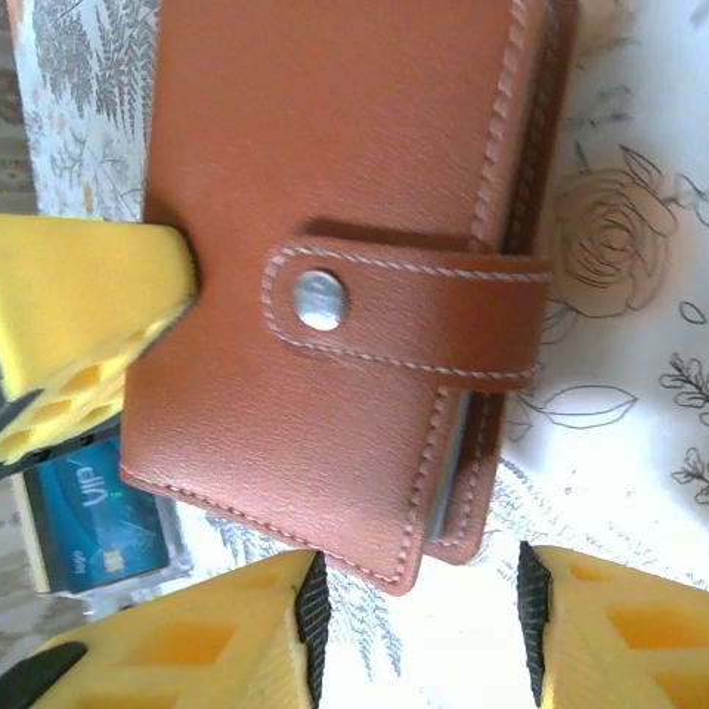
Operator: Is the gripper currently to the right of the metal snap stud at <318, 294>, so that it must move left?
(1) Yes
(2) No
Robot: (1)
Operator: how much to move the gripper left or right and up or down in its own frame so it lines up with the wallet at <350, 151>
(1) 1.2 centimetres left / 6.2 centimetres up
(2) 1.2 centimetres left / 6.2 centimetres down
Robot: (1)
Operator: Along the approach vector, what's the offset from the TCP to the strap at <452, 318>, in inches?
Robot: 0.5 inches
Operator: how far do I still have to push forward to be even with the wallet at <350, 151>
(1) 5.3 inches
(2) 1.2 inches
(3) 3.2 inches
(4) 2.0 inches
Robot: (2)
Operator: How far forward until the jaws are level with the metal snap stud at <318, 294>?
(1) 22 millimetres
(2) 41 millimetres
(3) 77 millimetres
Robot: (1)
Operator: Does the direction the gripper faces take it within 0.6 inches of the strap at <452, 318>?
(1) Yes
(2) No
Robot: (2)
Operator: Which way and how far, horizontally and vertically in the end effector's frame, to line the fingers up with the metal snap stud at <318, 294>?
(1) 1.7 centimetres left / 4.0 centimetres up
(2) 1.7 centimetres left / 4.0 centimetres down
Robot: (1)
